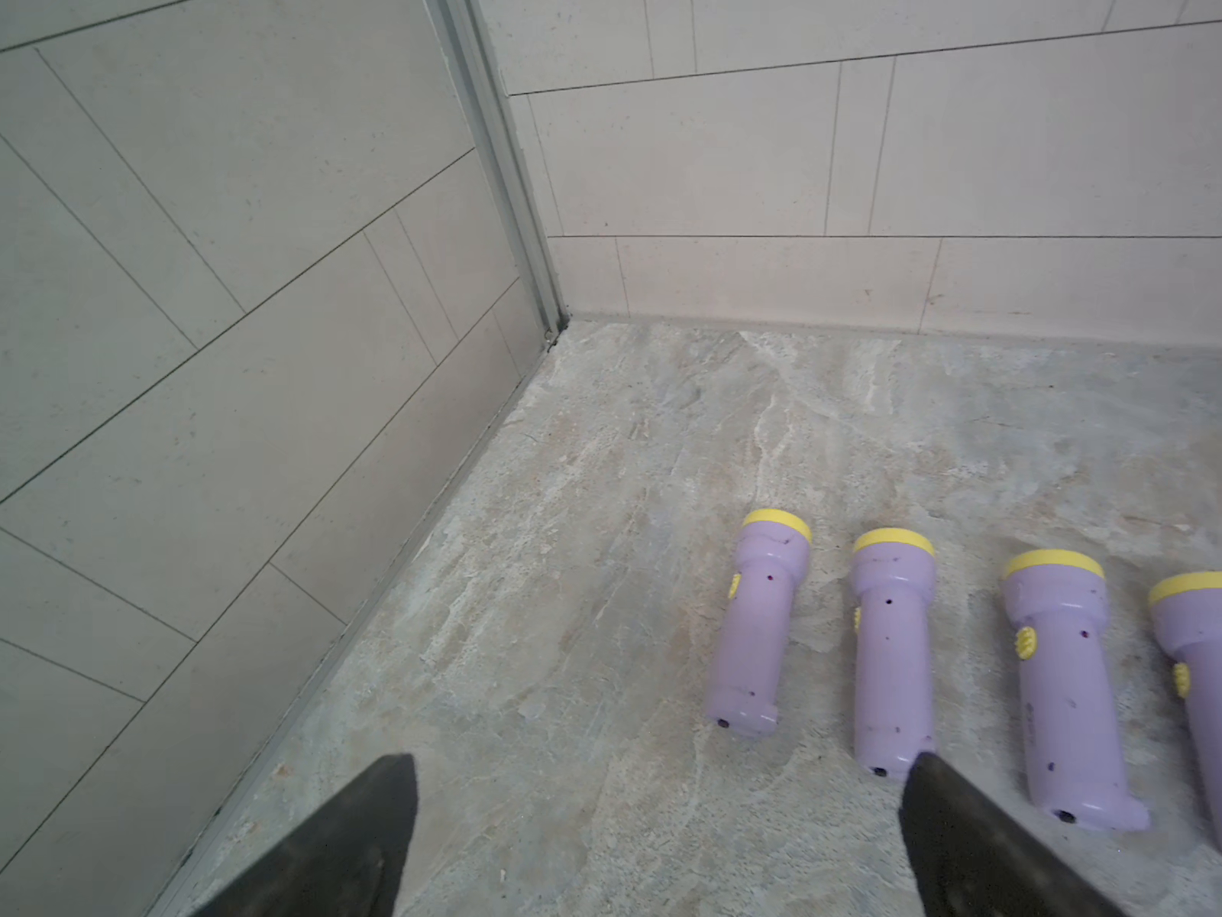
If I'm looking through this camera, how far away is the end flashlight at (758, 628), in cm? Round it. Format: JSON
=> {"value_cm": 28}
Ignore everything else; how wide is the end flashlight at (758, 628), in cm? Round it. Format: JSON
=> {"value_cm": 4}
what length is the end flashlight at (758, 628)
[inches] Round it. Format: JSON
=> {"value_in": 5}
